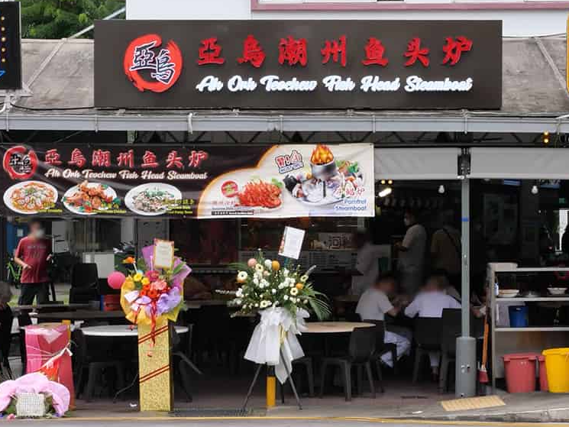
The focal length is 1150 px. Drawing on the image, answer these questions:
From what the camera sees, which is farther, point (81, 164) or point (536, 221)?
point (536, 221)

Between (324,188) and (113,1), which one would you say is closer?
(324,188)

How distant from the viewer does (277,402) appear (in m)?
14.8

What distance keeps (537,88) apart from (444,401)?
4371 millimetres

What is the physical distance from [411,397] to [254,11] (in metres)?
6.63

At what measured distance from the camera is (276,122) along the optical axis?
14.1m

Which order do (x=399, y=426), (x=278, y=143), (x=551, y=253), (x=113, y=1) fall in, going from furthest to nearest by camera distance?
(x=113, y=1) > (x=551, y=253) > (x=278, y=143) > (x=399, y=426)

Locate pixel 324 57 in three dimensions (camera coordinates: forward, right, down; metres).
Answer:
(14.61, 0.51, -1.96)

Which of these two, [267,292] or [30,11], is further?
[30,11]

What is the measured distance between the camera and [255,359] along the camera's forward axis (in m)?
13.9

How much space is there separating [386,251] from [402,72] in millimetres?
5588

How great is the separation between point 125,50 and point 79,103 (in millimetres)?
983

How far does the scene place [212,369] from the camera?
18327 millimetres

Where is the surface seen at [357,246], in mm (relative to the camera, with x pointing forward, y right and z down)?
(19534, 1229, 557)

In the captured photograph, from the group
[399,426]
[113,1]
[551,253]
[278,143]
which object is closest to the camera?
[399,426]

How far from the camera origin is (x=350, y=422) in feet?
42.8

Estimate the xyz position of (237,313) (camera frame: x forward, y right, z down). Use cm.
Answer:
(1424, -58, 124)

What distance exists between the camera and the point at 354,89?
14.5m

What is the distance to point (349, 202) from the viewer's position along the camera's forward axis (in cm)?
1428

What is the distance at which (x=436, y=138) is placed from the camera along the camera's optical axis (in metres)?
16.5

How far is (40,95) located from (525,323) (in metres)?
7.07

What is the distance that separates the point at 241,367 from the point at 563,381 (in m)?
5.75

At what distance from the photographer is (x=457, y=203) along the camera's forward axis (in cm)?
2056
